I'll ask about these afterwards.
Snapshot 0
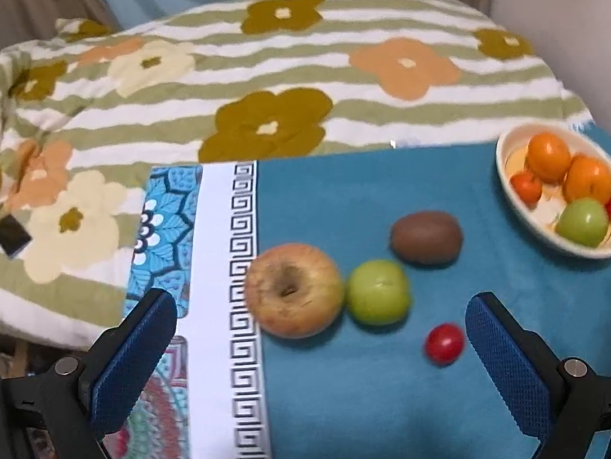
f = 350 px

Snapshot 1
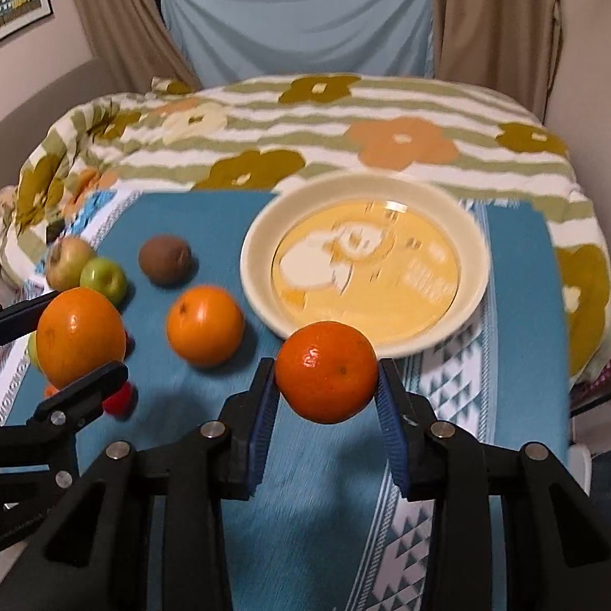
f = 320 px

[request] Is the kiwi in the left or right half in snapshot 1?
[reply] left
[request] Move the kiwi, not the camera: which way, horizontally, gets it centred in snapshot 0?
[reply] left
